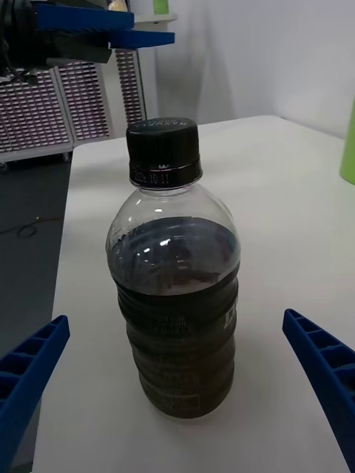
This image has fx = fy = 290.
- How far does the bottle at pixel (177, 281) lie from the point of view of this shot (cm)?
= 12.4
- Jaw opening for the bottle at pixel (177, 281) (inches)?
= 2.5
